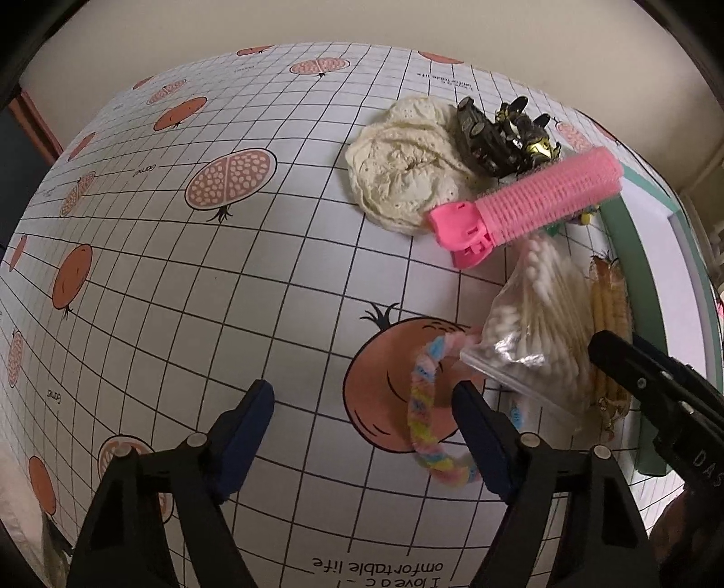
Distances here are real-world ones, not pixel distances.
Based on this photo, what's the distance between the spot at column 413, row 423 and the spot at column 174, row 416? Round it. Somewhere around 12 cm.
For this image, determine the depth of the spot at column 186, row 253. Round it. Roughly 15 cm.
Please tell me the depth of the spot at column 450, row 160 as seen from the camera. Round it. 14 cm.
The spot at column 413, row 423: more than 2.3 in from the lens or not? yes
